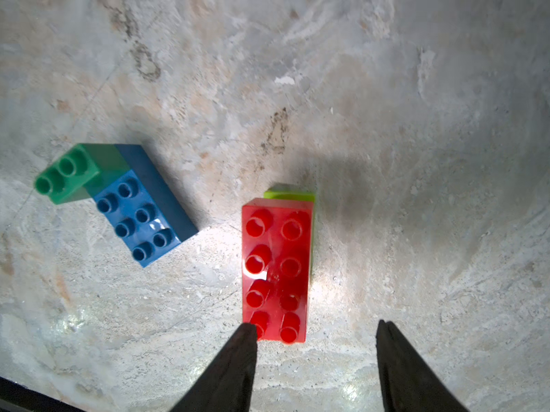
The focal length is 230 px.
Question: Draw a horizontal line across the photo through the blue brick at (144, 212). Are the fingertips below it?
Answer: Yes.

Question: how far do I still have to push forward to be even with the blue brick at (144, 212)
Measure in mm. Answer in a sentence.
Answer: The forward distance from the fingertips along the approach axis to the blue brick at (144, 212) is 55mm.

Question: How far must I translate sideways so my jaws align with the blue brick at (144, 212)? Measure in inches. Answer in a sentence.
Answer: The lateral move that lines the hand up with the blue brick at (144, 212) is 3.8in left.

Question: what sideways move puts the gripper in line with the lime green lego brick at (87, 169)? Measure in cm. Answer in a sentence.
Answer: To be in line with the lime green lego brick at (87, 169), the fingertips should slide 10.9cm left.

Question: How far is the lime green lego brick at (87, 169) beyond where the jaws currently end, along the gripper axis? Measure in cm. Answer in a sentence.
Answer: The approach depth from the fingertips to the lime green lego brick at (87, 169) is about 4.4cm.

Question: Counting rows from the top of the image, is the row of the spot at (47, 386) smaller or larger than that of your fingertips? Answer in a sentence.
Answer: The row number is larger for the spot at (47, 386).

